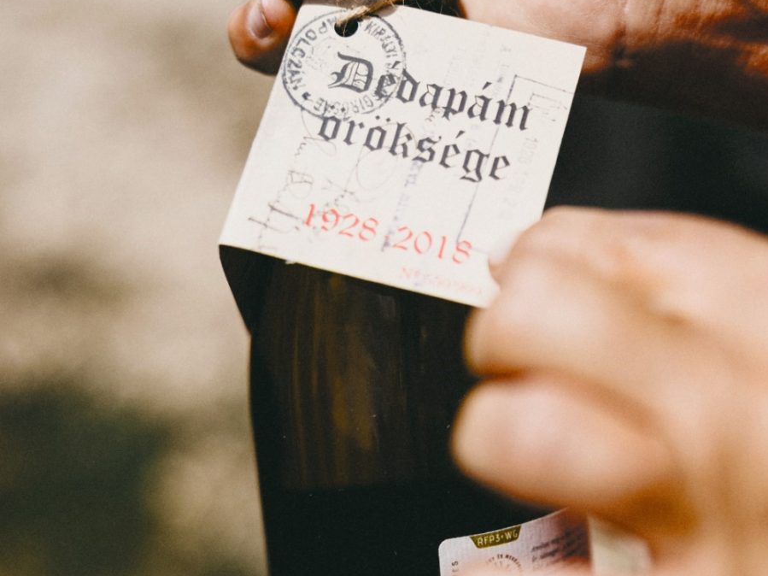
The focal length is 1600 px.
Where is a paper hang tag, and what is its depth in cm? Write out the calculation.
Pixel: (404, 148)
Edges: (225, 219), (577, 77)
Span in pixels = sqrt((577 - 225)**2 + (219 - 77)**2) = 380 px
True span ~ 8.9 cm
Distance = focal length * true span / span in pixels = 1600 * 8.9 / 380 = 37.5 cm
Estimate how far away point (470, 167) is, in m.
0.374
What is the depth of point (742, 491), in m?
0.282
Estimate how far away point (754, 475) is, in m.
0.282
